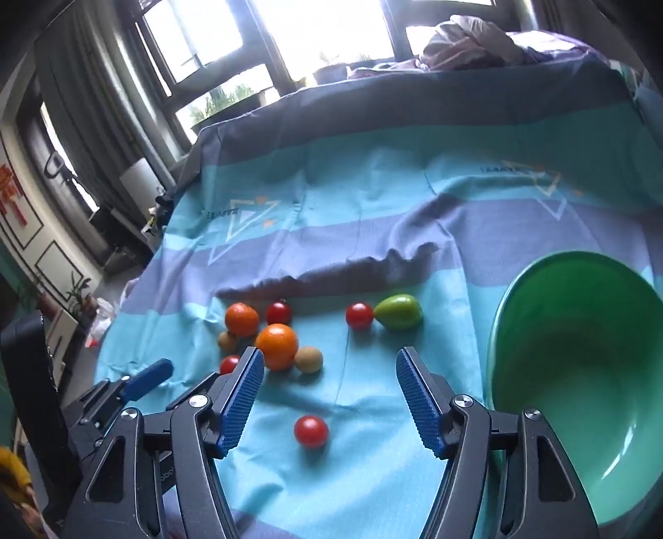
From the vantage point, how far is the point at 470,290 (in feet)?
0.76

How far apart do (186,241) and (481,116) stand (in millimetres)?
707

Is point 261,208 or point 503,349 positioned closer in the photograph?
point 503,349

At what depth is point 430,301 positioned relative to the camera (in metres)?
0.23

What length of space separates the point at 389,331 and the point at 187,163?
687mm

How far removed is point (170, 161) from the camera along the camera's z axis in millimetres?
1040

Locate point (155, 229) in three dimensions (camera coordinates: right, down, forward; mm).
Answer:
(-547, -174, 653)

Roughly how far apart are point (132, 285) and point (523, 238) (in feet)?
3.06

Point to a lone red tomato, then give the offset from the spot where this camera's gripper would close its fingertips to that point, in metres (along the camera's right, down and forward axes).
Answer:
(311, 431), offset (-0.016, 0.076, 0.045)

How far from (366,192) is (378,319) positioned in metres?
0.27

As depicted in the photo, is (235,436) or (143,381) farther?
(143,381)

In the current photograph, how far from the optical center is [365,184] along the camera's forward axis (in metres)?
0.43

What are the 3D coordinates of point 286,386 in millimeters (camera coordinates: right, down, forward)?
(-42, 97, 229)

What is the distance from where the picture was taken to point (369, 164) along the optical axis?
45.1 centimetres

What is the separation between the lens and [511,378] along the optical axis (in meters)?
0.16

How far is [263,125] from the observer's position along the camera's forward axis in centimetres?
51.7

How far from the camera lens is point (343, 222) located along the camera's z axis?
0.39 metres

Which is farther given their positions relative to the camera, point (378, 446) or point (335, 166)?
point (335, 166)
